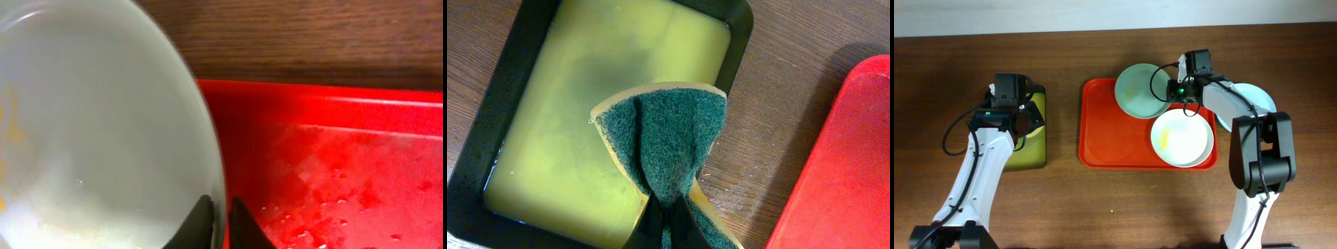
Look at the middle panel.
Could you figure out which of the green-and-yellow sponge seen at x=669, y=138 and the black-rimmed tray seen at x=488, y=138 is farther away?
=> black-rimmed tray
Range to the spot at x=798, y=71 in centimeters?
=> 24.2
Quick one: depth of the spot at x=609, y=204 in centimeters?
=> 22.2
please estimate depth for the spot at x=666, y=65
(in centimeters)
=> 22.8
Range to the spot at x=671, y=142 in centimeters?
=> 9.9
